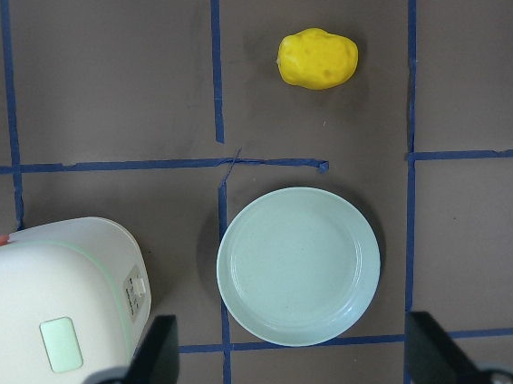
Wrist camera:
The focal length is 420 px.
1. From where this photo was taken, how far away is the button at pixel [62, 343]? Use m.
0.339 metres
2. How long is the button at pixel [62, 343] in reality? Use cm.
4.5 centimetres
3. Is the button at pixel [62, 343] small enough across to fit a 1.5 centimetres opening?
No
